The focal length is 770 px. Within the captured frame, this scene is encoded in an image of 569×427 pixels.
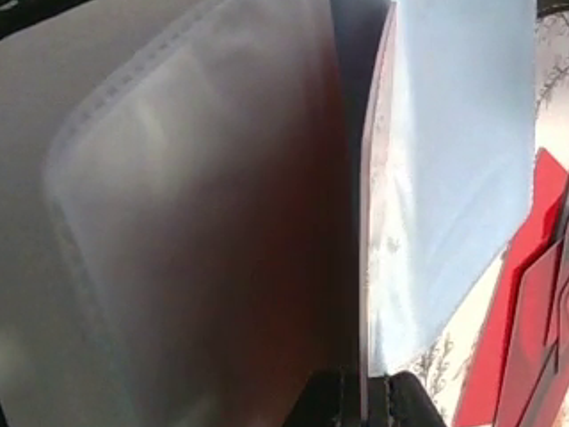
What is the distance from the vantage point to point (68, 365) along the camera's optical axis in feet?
0.28

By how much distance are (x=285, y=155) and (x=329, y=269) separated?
2.1 centimetres

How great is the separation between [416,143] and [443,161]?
1.2 cm

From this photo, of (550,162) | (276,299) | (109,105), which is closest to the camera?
(109,105)

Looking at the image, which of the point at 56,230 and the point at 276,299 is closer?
the point at 56,230

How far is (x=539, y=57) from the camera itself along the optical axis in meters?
0.20

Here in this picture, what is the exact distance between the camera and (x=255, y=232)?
10.0cm

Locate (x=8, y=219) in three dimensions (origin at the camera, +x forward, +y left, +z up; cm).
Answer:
(7.6, 2.6, 0.0)

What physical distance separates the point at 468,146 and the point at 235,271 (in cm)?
6.4

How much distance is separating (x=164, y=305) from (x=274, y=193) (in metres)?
0.02

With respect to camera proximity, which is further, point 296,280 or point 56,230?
point 296,280

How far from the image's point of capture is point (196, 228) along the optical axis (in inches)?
3.62

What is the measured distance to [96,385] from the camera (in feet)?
0.29

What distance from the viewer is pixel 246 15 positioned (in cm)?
9.0

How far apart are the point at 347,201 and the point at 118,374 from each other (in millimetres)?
42

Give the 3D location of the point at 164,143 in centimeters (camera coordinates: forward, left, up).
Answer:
(8.5, 1.3, 0.8)

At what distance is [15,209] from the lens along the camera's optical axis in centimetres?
7.6

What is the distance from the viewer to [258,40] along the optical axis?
92 mm

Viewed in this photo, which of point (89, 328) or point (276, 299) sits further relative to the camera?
point (276, 299)

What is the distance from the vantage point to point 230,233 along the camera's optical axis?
0.10 meters

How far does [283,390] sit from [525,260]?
145 mm

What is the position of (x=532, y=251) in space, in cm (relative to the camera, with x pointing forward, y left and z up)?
(24.0, -7.9, -1.2)

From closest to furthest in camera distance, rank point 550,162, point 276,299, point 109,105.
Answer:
1. point 109,105
2. point 276,299
3. point 550,162
